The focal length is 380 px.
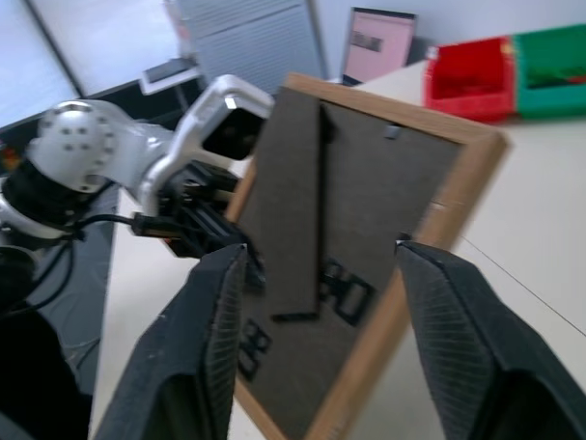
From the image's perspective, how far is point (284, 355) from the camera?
0.667ft

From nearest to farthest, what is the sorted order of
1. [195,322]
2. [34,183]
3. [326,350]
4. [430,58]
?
[195,322]
[326,350]
[34,183]
[430,58]

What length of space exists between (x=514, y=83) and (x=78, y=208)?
0.561 m

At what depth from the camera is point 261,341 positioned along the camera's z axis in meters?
0.215

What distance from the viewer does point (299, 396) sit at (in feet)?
0.632

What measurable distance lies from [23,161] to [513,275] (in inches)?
16.84

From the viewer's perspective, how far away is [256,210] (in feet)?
0.729

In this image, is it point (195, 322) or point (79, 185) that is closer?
point (195, 322)

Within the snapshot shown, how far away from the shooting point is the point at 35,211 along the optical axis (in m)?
0.296

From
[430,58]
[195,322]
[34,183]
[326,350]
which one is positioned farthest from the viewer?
[430,58]

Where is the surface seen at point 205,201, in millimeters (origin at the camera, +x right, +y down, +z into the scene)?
(-56, -12, 240)

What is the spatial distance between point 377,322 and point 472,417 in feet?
0.345

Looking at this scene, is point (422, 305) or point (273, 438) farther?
point (273, 438)

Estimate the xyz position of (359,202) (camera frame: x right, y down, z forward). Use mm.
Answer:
(32, -9, 187)

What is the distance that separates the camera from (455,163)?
0.157 meters

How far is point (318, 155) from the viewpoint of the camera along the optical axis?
202mm

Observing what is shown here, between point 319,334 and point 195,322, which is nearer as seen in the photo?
point 195,322

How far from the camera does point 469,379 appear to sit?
6.6cm

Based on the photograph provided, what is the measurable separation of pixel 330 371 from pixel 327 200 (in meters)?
0.085

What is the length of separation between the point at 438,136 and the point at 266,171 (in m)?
0.094

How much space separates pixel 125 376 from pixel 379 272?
131 millimetres

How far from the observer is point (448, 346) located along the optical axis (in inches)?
2.84

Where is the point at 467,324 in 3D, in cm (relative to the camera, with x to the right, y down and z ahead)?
(3.0, 1.8, 6.5)
